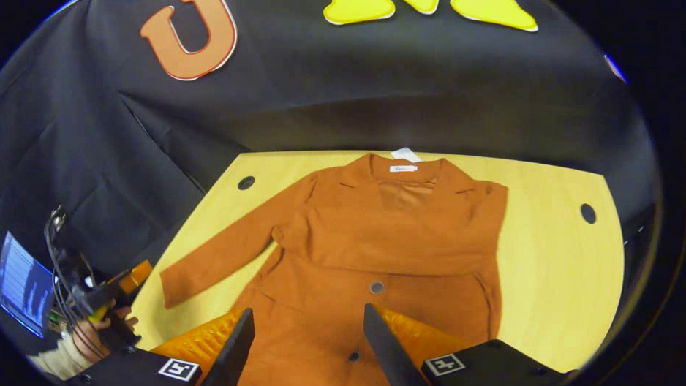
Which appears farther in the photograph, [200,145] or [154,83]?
[200,145]

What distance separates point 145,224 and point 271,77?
88.3 cm

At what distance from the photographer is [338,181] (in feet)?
1.70

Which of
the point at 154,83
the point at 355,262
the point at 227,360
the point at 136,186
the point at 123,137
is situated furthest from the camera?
the point at 136,186

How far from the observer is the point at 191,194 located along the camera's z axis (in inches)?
30.05

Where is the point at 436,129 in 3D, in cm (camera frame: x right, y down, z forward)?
(20.1, -15.1, 45.3)

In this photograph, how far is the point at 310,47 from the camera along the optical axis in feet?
1.11

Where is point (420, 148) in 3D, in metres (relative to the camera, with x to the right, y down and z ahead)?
(0.184, -0.118, 0.527)

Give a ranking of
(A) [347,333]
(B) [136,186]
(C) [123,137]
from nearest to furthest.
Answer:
1. (A) [347,333]
2. (C) [123,137]
3. (B) [136,186]

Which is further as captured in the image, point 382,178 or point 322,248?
point 382,178

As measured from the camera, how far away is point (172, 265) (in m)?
0.44

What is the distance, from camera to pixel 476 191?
1.275 ft

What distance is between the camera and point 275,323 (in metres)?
0.30

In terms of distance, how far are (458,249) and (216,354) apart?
0.34 m

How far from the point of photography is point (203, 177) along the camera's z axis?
2.619 feet

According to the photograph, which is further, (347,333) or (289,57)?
(289,57)

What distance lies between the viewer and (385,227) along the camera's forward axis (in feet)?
1.27

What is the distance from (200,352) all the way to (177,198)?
89.2 cm

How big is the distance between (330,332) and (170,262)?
0.46m

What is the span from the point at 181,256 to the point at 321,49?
2.003ft

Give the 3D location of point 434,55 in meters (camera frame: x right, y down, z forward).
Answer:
(0.158, -0.250, 0.299)

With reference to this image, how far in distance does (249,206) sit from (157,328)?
418 mm

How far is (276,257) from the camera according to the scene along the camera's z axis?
395mm
